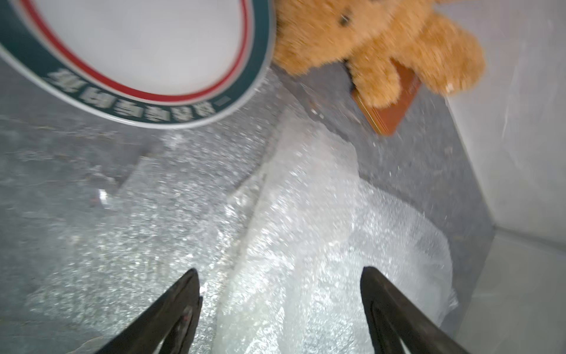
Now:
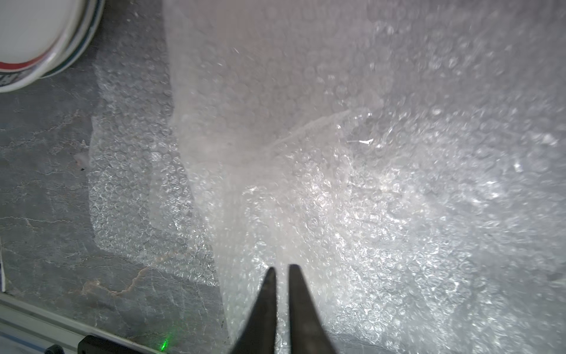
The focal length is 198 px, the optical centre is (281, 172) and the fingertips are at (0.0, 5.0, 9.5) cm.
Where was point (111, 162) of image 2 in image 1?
[137, 209]
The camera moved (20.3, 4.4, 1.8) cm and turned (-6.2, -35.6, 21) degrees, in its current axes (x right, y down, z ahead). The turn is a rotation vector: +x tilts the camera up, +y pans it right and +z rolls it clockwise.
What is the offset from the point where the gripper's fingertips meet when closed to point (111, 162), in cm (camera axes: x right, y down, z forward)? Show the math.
Same point in image 1: (137, 209)
Lens distortion: small
Corrected for the turn = (137, 209) rotated by (6.2, 35.6, -21) degrees = (292, 202)
Parallax in x = 292 - 111 = 181 px
Pixels from centre = 292 - 281 = 11 px
Depth = (focal length * move right - pixels from centre * move ahead) / parallax = (198 * 20.3 - 11 * 1.8) / 181 = (4019.4 - 19.8) / 181 = 3999.6 / 181 = 22.1 cm
Right of the camera ~ -19.1 cm
Down from the camera ~ -1.0 cm
Offset = (right, down, depth) - fingertips = (-19.1, -1.0, 22.1) - (0.0, 5.0, 9.5) = (-19.1, -6.0, 12.6) cm
Would the fingertips close on that exact spot? no
